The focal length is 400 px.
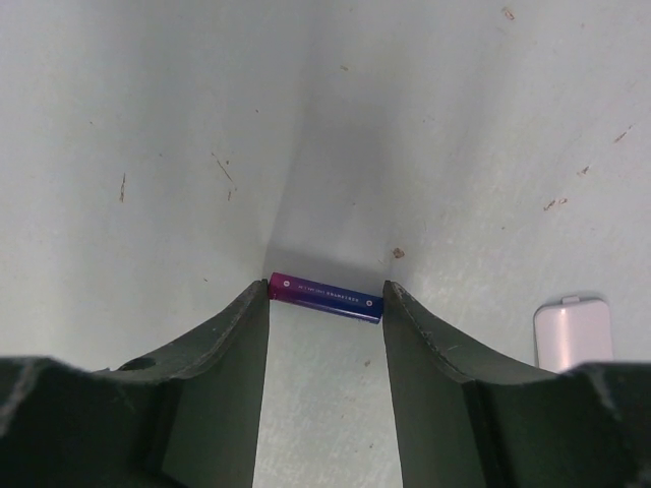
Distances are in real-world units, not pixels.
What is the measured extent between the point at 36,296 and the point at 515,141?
193 mm

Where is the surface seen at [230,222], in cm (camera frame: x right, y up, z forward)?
(-3.7, 0.9, 14.8)

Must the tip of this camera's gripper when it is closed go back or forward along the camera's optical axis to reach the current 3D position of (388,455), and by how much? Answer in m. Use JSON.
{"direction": "forward", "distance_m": 0.023}

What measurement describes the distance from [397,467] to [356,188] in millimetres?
124

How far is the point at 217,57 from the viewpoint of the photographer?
0.134 metres

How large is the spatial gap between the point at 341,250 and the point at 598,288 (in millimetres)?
99

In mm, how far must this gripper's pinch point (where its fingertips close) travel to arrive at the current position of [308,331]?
21

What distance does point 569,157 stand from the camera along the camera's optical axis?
0.138 meters

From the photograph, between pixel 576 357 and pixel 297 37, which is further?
pixel 576 357

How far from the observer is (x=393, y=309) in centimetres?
12.7

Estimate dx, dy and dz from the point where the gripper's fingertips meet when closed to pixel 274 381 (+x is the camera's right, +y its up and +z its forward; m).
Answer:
(-0.022, -0.039, 0.016)

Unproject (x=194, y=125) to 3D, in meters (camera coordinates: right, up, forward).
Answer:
(-0.048, 0.043, 0.140)

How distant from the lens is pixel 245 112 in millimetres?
138

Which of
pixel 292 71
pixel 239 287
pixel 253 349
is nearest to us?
pixel 253 349

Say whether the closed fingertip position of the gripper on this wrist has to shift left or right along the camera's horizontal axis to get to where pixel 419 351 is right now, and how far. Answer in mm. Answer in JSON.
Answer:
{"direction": "right", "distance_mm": 21}

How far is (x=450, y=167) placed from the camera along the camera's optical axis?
140mm

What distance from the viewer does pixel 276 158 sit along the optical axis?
142mm

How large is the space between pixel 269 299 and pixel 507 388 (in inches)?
4.09

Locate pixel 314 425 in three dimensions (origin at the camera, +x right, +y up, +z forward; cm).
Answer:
(-0.6, -7.7, 17.0)

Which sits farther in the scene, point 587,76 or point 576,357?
point 576,357

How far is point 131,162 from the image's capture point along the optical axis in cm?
14.4

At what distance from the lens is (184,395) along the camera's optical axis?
0.061 m

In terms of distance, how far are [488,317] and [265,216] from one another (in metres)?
0.094

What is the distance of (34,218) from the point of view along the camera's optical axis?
0.493 feet

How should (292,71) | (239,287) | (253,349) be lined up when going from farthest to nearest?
(239,287)
(292,71)
(253,349)

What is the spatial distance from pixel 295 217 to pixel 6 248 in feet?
0.376

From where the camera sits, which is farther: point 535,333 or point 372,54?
point 535,333
